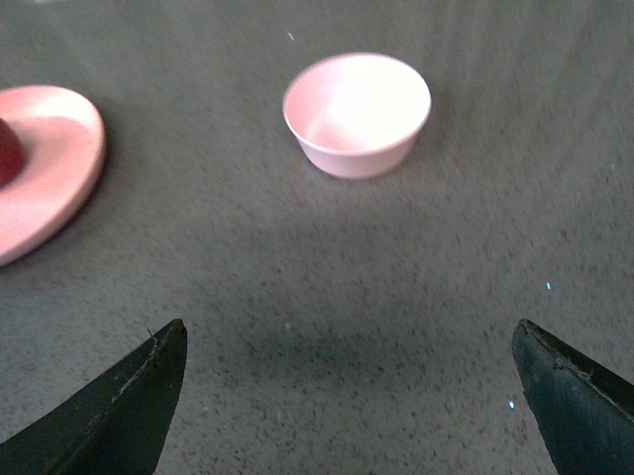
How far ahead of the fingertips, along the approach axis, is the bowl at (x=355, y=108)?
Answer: Approx. 31.9 centimeters.
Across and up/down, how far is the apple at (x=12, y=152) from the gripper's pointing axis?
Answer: It's 29.9 centimeters to the left and 4.3 centimeters down.
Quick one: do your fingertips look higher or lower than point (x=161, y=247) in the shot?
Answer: The fingertips are lower in the shot.
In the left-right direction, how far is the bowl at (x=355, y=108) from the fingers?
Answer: My estimate is 2.7 centimeters to the right.
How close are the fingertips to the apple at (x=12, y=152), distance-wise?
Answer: The gap is 41.7 centimeters.
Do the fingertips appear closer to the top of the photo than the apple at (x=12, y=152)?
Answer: No.
